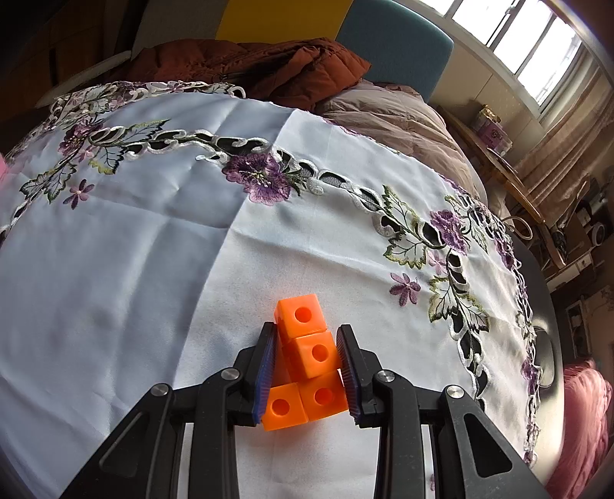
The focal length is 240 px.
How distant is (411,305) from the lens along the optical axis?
0.162 m

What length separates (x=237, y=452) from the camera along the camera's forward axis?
3.33 inches

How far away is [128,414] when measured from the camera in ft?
0.158

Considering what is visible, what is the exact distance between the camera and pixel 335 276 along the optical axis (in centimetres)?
15.2

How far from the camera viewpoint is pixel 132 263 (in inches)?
4.32

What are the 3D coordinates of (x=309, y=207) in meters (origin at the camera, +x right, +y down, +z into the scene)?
(0.003, -0.045, 0.172)

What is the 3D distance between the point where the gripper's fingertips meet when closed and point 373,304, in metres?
0.052

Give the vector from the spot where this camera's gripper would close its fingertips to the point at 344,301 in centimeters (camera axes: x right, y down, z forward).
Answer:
(2.3, -1.6, 1.7)

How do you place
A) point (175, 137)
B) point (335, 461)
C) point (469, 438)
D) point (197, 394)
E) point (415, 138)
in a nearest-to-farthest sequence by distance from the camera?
1. point (469, 438)
2. point (197, 394)
3. point (335, 461)
4. point (175, 137)
5. point (415, 138)

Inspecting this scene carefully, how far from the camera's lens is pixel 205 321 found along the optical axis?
4.39 inches

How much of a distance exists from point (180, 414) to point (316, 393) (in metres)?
0.057

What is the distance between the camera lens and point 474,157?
575 millimetres

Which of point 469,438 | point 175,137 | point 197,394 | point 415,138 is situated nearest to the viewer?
point 469,438

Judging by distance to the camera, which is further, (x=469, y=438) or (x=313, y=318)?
(x=313, y=318)

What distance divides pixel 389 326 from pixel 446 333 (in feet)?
0.196

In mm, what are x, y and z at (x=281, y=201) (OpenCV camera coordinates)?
(-18, -49, 167)

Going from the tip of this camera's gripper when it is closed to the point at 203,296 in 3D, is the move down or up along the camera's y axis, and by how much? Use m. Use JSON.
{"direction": "up", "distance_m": 0.022}

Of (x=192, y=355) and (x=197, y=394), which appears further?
(x=192, y=355)

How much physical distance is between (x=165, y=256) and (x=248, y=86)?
1.434ft

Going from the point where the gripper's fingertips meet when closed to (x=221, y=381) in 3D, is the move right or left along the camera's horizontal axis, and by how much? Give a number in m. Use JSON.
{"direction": "left", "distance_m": 0.030}

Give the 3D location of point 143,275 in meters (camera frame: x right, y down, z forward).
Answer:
(-0.091, 0.004, 0.110)

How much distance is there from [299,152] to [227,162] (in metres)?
0.070

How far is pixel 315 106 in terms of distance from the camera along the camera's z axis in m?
0.395

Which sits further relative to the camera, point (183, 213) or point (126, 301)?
point (183, 213)

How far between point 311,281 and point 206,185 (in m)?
0.102

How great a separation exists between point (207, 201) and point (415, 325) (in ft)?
0.558

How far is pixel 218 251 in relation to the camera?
0.132 m
